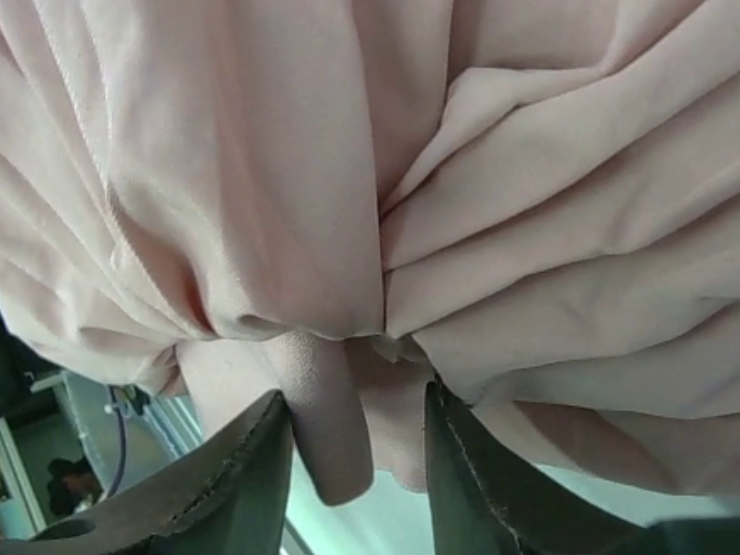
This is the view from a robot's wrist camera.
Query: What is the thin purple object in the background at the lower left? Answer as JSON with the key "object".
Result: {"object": "cable"}
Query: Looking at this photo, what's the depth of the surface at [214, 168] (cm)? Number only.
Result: 11.8
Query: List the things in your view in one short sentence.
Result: I can see gathered pink cloth, two dark gripper fingers, a pale surface and a purple cable.
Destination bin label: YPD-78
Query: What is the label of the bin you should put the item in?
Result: The destination bin's label is YPD-78.
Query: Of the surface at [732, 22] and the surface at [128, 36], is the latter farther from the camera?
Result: Yes.
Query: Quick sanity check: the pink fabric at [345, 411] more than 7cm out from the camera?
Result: Yes.
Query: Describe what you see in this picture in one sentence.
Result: A large piece of pale pink fabric hangs in folds close to the camera, with two dark gripper fingers reaching in at the bottom and a bit of the room showing behind.
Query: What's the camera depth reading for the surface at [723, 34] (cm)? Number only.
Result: 8.8
